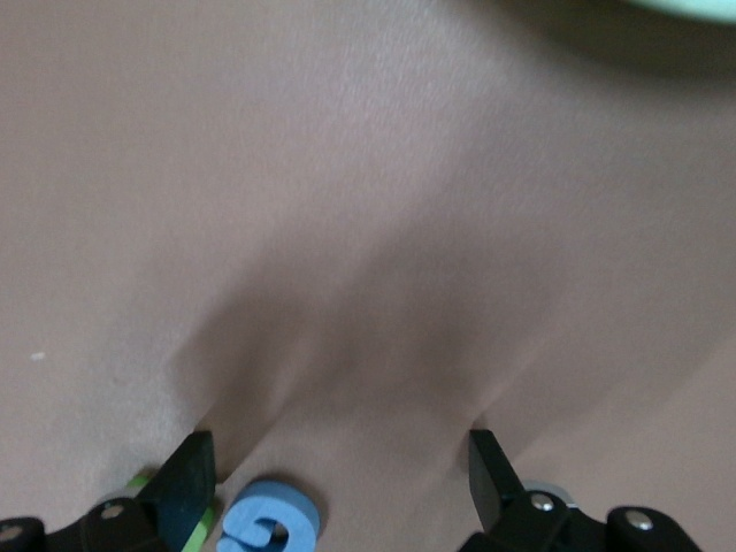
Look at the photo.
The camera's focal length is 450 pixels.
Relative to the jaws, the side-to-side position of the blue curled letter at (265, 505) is 0.023 m left.
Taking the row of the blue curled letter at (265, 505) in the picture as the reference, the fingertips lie above it.
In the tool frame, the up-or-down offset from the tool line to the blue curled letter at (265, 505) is 0.010 m down.
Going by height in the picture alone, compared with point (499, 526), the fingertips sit higher.
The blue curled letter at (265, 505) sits 0.141 m from the camera.
